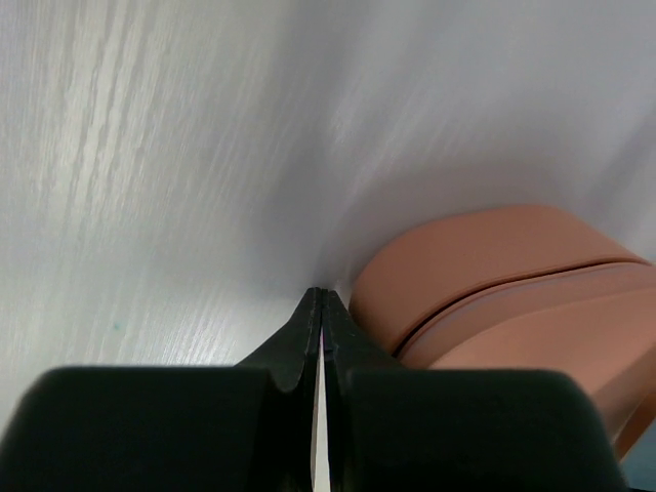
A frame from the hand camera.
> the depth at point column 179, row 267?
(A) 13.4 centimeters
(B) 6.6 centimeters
A
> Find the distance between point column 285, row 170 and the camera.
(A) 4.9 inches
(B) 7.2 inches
A
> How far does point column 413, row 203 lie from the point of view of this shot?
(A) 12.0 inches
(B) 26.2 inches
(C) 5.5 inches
C
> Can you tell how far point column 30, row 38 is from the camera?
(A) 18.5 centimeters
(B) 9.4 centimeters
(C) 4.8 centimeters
B
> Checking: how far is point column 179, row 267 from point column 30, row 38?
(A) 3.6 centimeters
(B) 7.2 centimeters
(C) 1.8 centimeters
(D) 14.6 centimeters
B
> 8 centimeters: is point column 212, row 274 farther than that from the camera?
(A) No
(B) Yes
B
